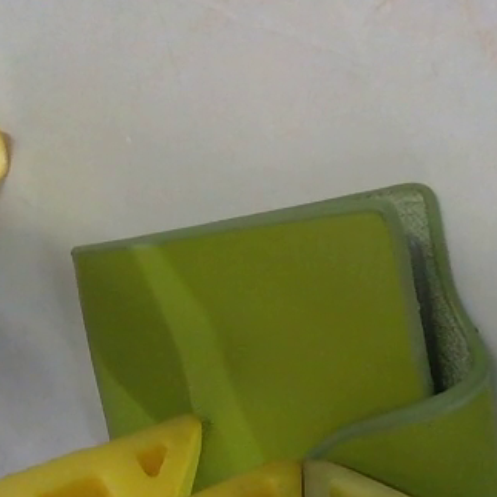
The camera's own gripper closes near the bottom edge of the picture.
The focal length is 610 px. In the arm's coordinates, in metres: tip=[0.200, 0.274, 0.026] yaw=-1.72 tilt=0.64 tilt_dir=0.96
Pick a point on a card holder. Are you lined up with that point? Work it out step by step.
Card holder: pixel (254, 330)
Where the gripper would land if lowered vertically: (361, 446)
Error right in the picture: about -0.013 m
Error up in the picture: about 0.023 m
Picture right, in the arm's axes = (cos(yaw), sin(yaw)) = (cos(-1.72), sin(-1.72)) = (-0.149, -0.989)
Picture up, in the arm's axes = (-sin(yaw), cos(yaw)) = (0.989, -0.149)
Move = error right * picture right + error up * picture up = -0.013 * (-0.149, -0.989) + 0.023 * (0.989, -0.149) = (0.025, 0.009) m
Goal = tip + move = (0.200, 0.274) + (0.025, 0.009) = (0.225, 0.283) m
Distance to move = sqrt(0.025^2 + 0.009^2) = 0.027 m
Lined up (within 0.02 m)? 0.027 >= 0.02, so no
